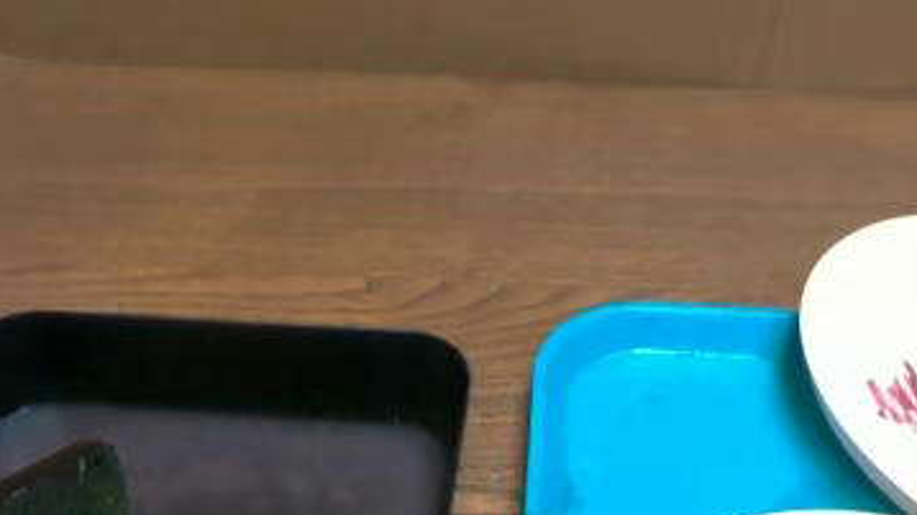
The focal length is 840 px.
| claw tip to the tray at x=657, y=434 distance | 0.236 m. |
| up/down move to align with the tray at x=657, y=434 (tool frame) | Down 0.151 m. |
